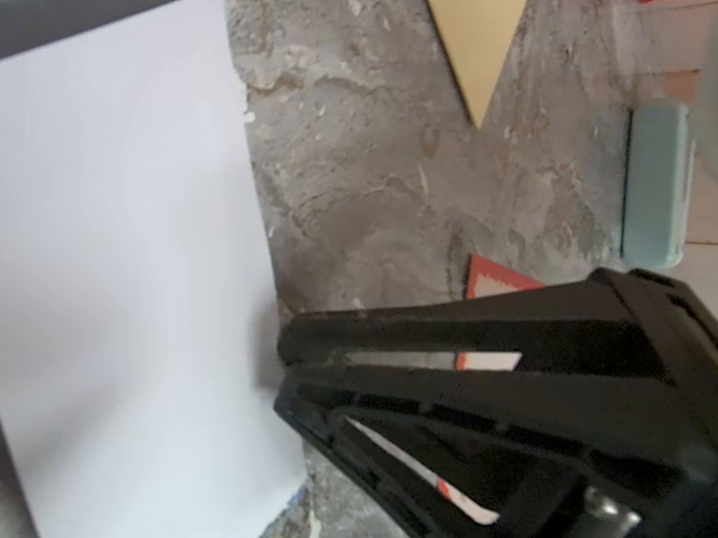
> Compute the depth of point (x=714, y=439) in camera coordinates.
approx. 144 mm
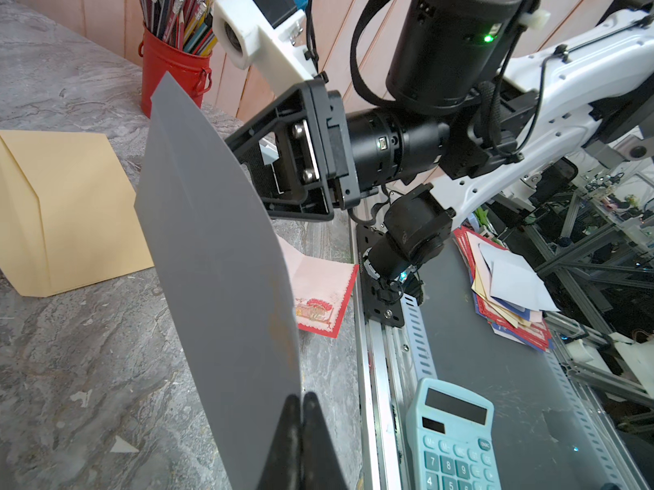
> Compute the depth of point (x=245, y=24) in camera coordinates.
approx. 167 mm
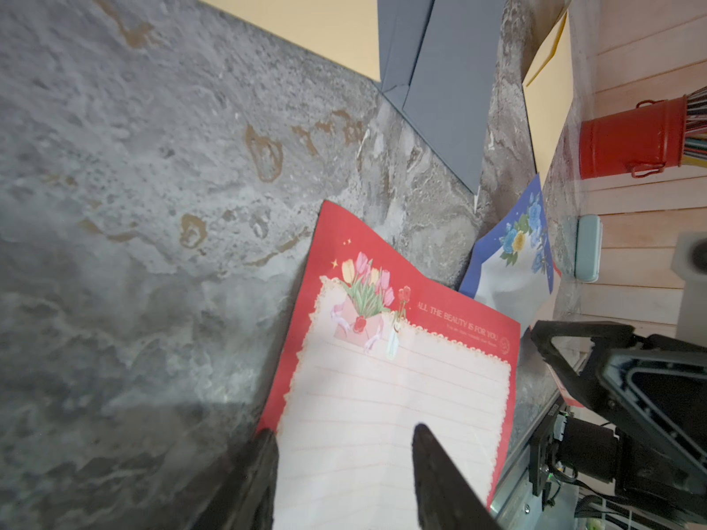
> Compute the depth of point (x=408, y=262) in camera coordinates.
approx. 154 mm
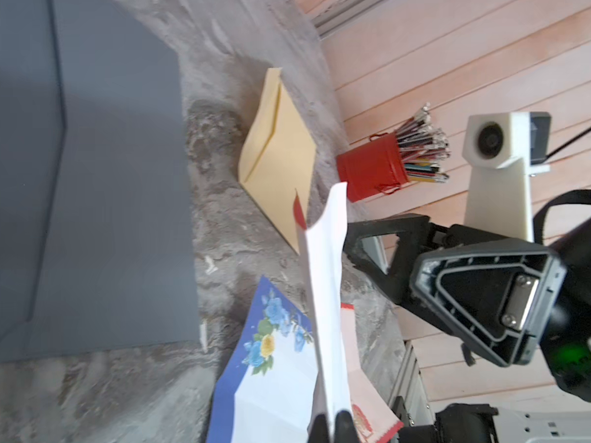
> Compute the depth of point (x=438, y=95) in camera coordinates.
approx. 689 mm
